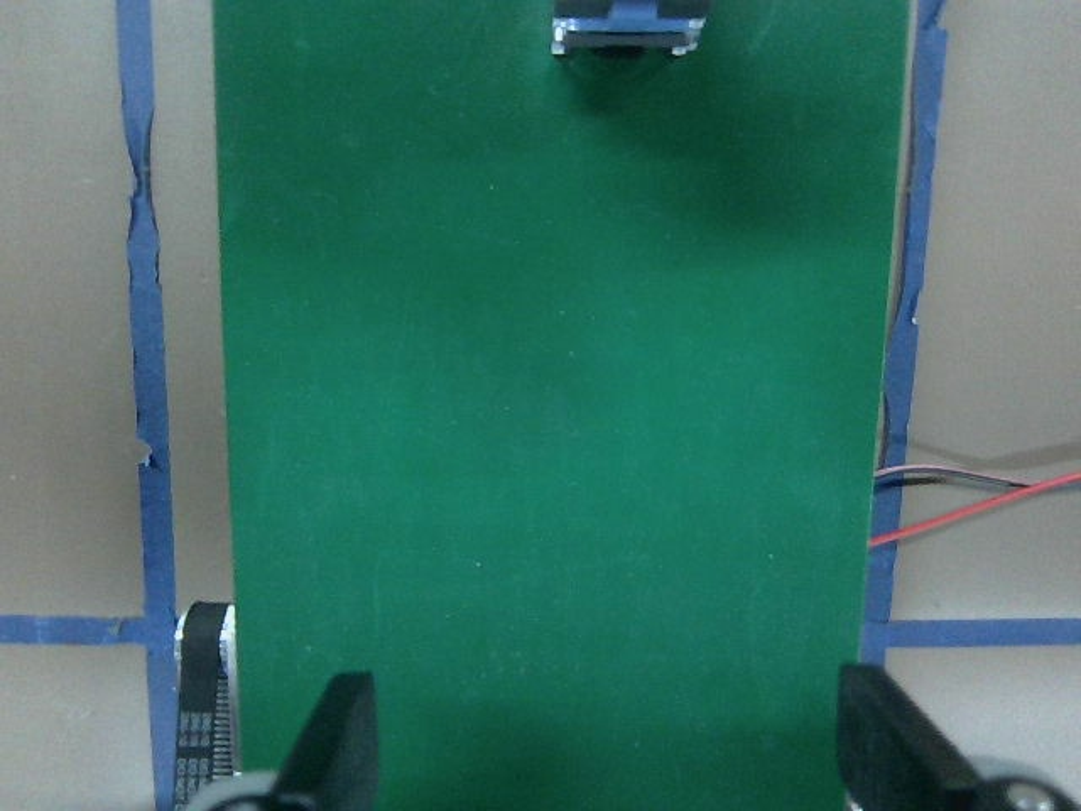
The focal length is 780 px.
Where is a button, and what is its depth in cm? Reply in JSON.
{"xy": [625, 32], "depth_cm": 16.0}
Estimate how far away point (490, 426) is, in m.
0.179
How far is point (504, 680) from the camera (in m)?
0.188
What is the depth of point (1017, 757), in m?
0.275
